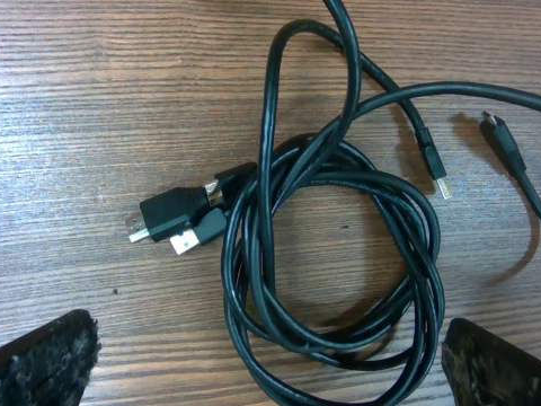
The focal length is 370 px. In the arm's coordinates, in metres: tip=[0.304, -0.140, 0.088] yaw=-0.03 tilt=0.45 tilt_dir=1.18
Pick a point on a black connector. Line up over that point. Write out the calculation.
Black connector: pixel (493, 128)
Going straight down, the gripper lands at: (245, 273)
Offset right in the picture: about 0.145 m
Offset up in the picture: about 0.075 m
Picture right, in the arm's axes = (cos(yaw), sin(yaw)) = (cos(-0.03), sin(-0.03)) = (1.000, -0.030)
Picture up, in the arm's axes = (-sin(yaw), cos(yaw)) = (0.030, 1.000)
Move = offset right * picture right + offset up * picture up = 0.145 * (1.000, -0.030) + 0.075 * (0.030, 1.000) = (0.147, 0.071) m
Target = tip + move = (0.304, -0.140) + (0.147, 0.071) = (0.451, -0.069) m
Distance to move = sqrt(0.147^2 + 0.071^2) = 0.163 m
Lined up already (within 0.02 m)? 0.163 >= 0.02, so no
